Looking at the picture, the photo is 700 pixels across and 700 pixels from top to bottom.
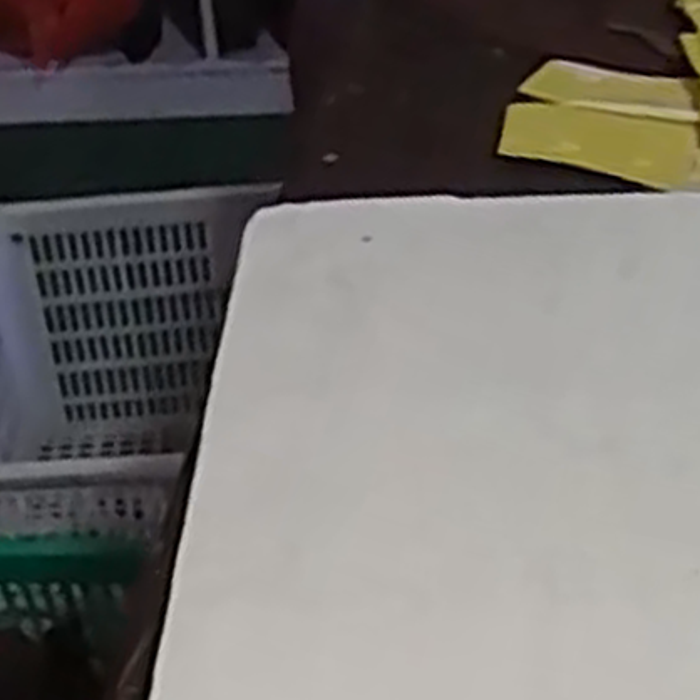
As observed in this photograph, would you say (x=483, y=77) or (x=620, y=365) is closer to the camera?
(x=620, y=365)

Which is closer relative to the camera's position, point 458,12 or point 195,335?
point 458,12

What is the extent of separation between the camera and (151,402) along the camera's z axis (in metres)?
1.56

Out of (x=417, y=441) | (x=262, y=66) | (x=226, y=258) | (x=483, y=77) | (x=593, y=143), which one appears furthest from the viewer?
(x=262, y=66)

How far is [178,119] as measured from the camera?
7.310 ft

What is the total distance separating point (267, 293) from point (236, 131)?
180.1 centimetres

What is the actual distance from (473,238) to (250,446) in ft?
0.41

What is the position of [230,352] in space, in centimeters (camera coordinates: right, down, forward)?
(-3.7, 0.1, 41.1)

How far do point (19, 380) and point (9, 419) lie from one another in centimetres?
4.4

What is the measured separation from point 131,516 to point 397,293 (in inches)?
27.85

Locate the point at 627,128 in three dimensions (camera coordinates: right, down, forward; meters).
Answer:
(0.105, -0.084, 0.515)

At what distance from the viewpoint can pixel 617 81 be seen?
532mm

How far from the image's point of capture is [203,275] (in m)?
1.44

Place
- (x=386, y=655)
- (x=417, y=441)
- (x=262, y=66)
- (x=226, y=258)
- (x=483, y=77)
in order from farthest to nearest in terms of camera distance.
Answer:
(x=262, y=66)
(x=226, y=258)
(x=483, y=77)
(x=417, y=441)
(x=386, y=655)

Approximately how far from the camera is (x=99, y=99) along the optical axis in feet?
7.29

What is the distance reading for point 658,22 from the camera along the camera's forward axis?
58.5cm

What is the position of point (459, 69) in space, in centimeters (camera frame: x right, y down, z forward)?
(5.0, -12.9, 62.0)

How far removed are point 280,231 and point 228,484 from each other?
13.3cm

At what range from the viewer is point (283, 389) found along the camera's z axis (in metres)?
0.40

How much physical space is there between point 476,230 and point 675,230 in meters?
0.07

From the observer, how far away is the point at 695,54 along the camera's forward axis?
21.46 inches

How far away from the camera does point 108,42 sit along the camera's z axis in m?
2.26

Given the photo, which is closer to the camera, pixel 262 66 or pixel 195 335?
pixel 195 335
